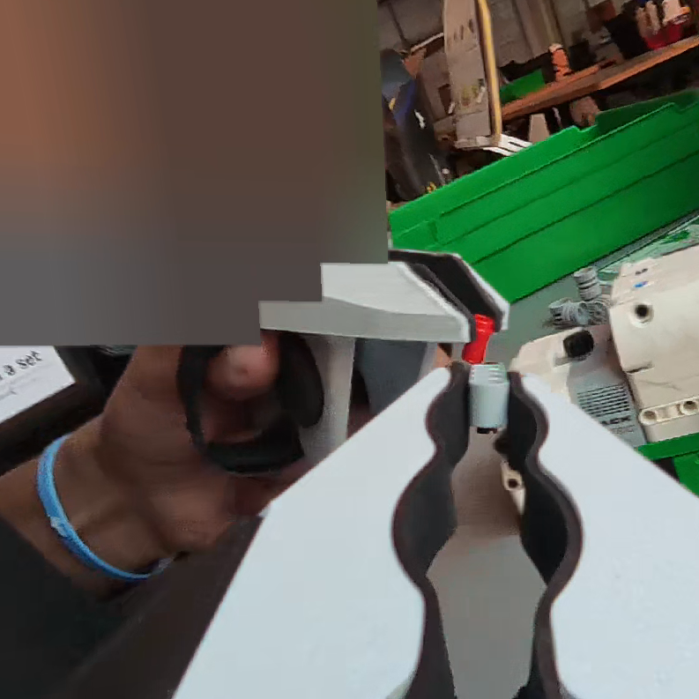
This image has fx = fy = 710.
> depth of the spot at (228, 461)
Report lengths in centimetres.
21.1 cm or so.
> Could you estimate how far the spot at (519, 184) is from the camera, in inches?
It's about 24.7 in away.
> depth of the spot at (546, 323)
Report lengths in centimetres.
Roughly 56.8 cm.
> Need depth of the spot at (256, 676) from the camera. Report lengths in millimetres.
It's about 73 mm away.
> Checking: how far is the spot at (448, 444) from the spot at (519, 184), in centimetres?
~55.0 cm
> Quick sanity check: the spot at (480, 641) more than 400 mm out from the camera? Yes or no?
No.
